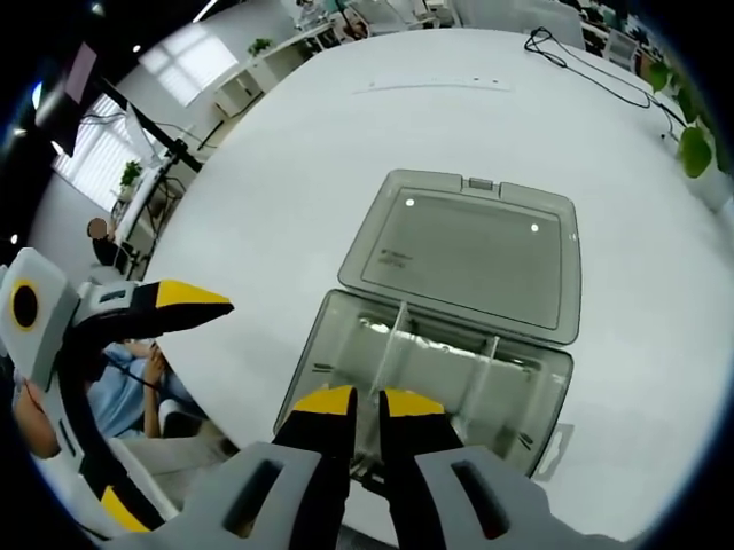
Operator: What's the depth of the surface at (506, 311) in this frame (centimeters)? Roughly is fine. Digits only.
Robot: 13
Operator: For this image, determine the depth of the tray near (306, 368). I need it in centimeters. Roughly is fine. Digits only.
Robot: 15
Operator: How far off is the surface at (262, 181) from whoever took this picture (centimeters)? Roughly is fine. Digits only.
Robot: 34
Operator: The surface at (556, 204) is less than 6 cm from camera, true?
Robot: nope
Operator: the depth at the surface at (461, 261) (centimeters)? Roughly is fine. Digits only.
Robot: 16
